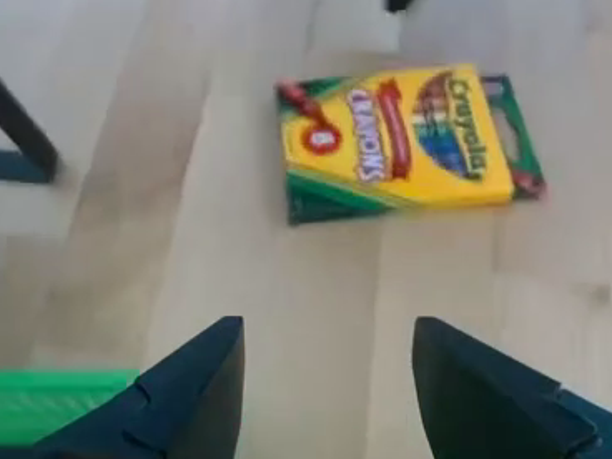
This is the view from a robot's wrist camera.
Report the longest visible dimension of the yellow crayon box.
4.5 inches.
